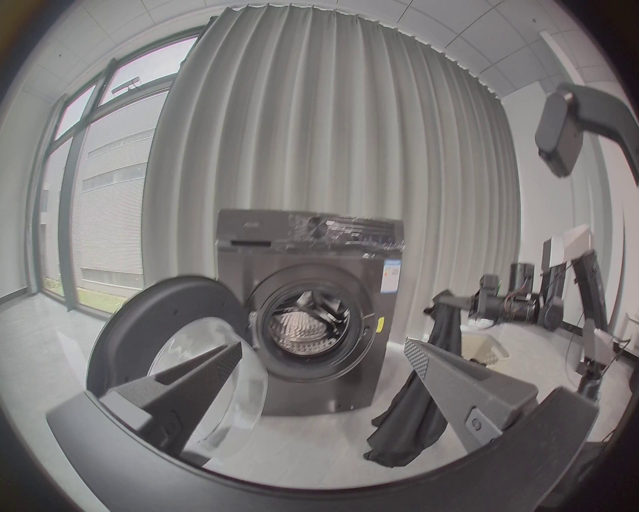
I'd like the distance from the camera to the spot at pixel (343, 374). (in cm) The depth is 57.0 cm.
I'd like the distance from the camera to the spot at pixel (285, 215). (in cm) The depth is 47.1 cm.
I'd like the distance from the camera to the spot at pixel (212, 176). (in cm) The depth is 75.1 cm.
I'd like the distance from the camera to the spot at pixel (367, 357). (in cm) The depth is 57.5 cm.
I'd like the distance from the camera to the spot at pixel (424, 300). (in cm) The depth is 111.8 cm.
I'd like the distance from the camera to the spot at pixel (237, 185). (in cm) The depth is 80.4 cm.
